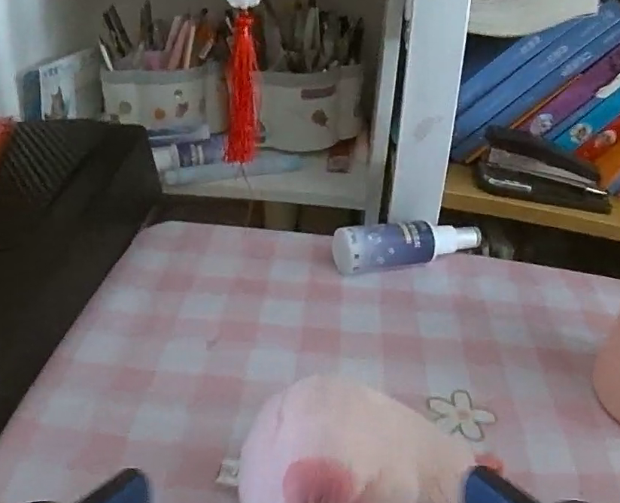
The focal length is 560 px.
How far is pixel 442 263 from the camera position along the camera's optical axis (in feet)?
1.382

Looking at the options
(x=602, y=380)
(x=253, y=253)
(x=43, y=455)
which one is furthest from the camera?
(x=253, y=253)

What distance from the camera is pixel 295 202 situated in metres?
0.517

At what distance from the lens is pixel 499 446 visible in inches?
10.52

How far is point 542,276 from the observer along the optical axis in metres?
0.417

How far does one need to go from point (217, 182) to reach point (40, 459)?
324mm

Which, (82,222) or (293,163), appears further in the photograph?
(293,163)

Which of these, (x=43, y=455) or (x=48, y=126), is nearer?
(x=43, y=455)

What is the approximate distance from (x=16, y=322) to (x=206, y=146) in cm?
28.5

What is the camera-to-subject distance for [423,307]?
1.216ft

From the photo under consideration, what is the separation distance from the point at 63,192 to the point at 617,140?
1.537ft

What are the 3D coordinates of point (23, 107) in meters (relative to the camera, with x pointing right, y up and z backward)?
(-0.298, 0.162, -0.528)

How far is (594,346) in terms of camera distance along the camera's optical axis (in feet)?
1.135

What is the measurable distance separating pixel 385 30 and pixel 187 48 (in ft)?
0.734

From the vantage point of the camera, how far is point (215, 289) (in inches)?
14.70

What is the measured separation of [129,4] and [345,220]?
0.404m

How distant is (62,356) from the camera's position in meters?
0.308

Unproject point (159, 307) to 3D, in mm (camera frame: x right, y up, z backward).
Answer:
(-97, -35, -354)

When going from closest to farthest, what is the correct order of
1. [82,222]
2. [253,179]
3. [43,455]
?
1. [43,455]
2. [82,222]
3. [253,179]

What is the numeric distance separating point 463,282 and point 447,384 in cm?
11.4

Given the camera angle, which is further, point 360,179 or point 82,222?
point 360,179

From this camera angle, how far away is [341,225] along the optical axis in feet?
1.724

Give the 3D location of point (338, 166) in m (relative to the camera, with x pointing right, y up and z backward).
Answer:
(0.029, 0.087, -0.569)
